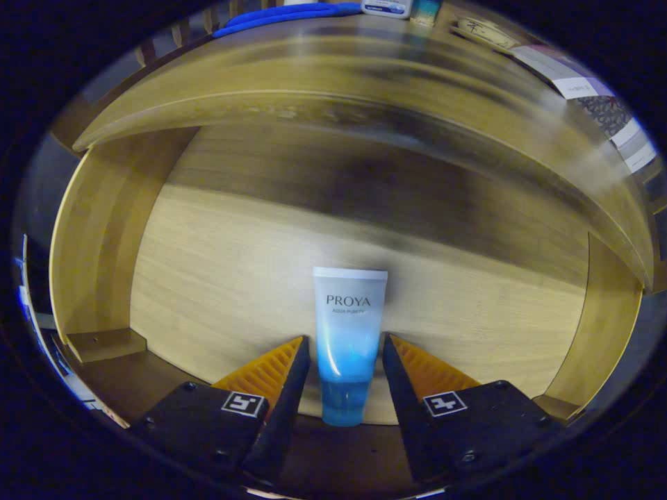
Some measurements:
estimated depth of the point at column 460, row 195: 142 millimeters
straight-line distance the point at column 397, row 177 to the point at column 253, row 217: 105 millimeters
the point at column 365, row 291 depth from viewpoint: 124 millimeters
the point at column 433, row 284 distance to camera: 134 millimeters
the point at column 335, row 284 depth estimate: 125 millimeters
